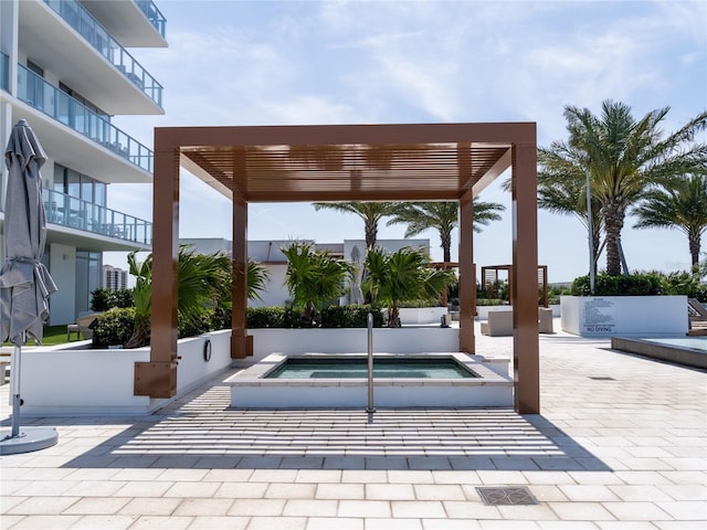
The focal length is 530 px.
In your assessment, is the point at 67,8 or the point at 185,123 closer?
the point at 185,123

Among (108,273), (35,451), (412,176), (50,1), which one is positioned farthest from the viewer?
(108,273)

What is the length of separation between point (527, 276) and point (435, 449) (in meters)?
2.76

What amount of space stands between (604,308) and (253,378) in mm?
15839

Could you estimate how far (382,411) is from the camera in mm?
6945

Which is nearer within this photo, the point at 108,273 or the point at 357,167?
the point at 357,167

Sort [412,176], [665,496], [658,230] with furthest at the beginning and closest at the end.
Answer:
[658,230], [412,176], [665,496]

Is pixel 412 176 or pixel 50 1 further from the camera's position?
pixel 50 1

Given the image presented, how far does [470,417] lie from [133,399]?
432 cm

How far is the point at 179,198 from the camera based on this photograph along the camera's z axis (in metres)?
7.35

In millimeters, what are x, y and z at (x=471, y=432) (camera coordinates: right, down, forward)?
(1316, 1872, 5883)

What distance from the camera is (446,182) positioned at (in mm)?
9938

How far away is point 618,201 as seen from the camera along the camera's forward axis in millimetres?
21125

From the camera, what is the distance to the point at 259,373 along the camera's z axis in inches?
309

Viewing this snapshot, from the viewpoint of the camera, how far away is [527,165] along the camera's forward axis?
6.84 metres

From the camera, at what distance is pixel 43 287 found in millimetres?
5668

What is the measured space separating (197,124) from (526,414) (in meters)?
5.77

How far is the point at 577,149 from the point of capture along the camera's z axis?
21.8 meters

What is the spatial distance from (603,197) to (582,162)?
5.39 ft

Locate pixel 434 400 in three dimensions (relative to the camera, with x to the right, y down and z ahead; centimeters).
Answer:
(111, 184, 716)

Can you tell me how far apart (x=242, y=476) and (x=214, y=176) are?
230 inches

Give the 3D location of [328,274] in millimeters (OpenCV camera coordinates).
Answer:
(-555, 209, 11734)

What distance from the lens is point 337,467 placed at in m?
4.72
